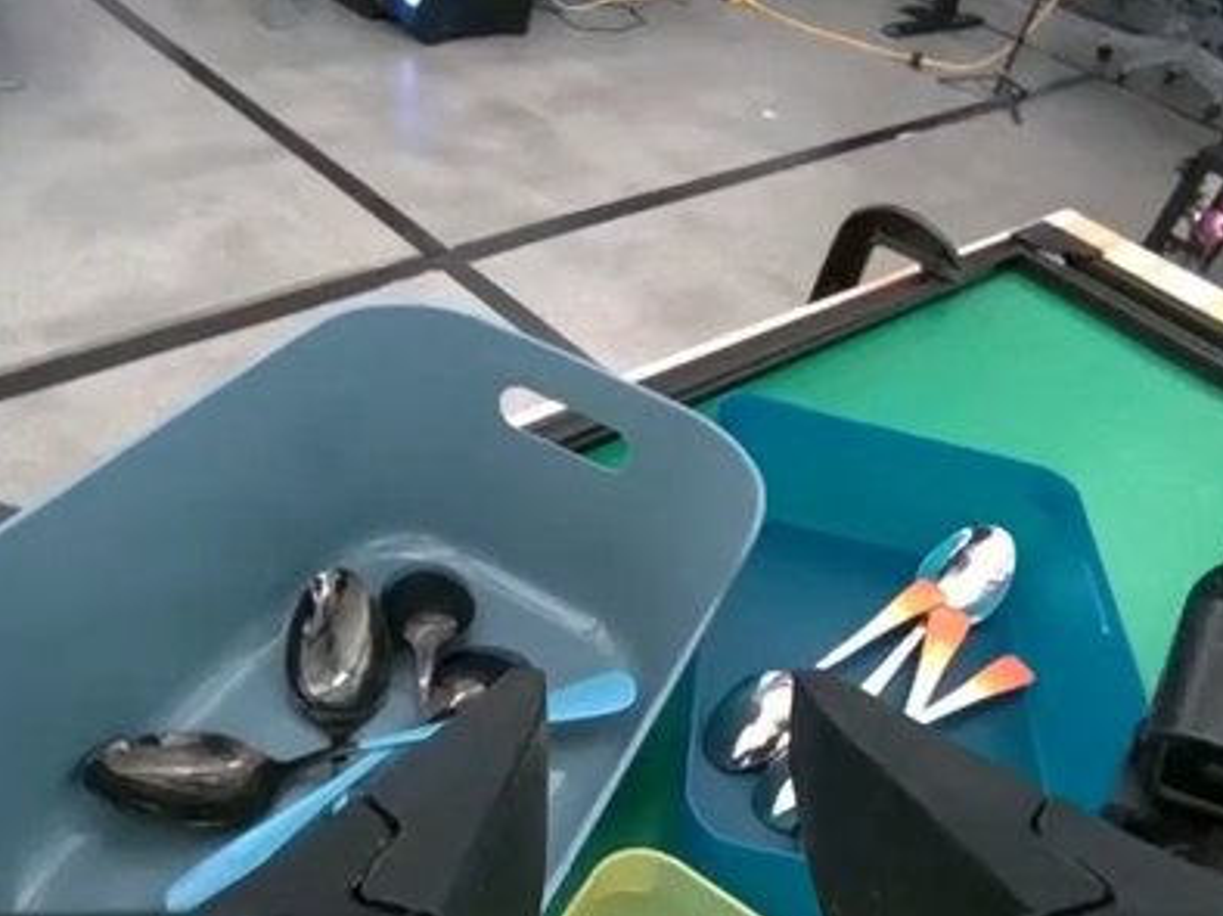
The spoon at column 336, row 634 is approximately 4.0cm in width.
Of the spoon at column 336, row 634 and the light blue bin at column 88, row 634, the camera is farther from the spoon.
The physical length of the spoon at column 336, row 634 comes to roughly 6.8cm.
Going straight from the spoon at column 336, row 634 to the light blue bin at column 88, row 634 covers 9.6cm.
